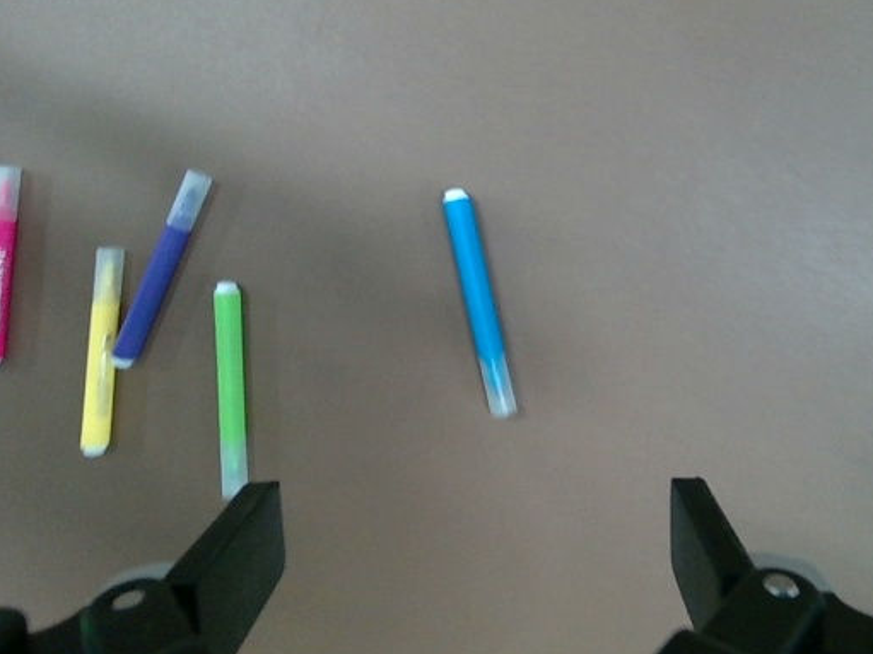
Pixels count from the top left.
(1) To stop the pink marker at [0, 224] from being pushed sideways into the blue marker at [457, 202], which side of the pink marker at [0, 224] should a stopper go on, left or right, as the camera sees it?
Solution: right
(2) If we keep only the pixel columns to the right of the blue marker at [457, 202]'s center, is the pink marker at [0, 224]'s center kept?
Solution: no
